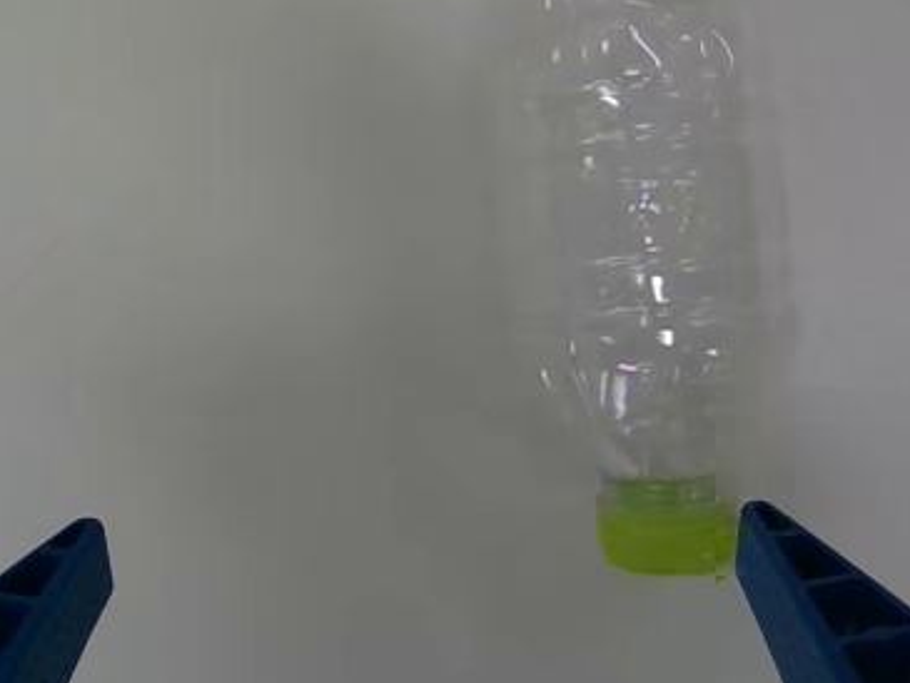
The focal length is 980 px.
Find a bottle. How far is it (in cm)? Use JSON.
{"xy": [637, 265], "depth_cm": 22.6}
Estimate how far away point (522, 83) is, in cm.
25.8
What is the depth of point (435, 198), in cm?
26.6
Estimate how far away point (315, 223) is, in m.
0.277
